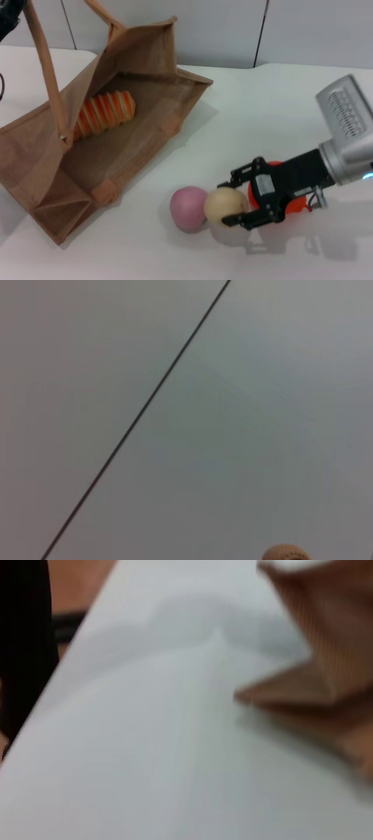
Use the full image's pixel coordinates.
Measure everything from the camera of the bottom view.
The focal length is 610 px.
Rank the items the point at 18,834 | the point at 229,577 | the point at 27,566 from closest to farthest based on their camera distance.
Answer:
1. the point at 18,834
2. the point at 229,577
3. the point at 27,566

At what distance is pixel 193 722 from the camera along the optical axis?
0.406 metres

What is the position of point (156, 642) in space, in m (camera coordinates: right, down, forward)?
(-0.024, -0.046, 0.496)

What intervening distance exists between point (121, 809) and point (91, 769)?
0.136 ft

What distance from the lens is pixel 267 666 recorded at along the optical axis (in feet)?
1.488

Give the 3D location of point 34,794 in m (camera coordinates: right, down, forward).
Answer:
(-0.088, 0.056, 0.359)

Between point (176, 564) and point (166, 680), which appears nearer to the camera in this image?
point (166, 680)

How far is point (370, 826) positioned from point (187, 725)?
137 millimetres

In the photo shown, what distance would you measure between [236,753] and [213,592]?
22.8 centimetres

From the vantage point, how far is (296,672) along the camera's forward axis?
0.407m

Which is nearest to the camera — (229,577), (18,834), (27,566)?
(18,834)

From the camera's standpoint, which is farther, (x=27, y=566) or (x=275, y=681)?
(x=27, y=566)

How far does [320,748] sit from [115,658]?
0.607ft

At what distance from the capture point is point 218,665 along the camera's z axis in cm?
46.0

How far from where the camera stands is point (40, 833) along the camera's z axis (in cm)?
33.4

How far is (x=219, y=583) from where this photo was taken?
1.891 feet

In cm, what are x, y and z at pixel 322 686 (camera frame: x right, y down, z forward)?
(8.4, -0.8, 37.5)

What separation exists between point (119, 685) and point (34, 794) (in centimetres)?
11.7

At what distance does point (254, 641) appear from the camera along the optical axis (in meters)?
0.485

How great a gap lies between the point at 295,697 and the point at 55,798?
6.12 inches

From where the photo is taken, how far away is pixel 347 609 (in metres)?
0.389

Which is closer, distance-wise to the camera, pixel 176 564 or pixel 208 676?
pixel 208 676

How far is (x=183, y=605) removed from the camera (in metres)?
0.546
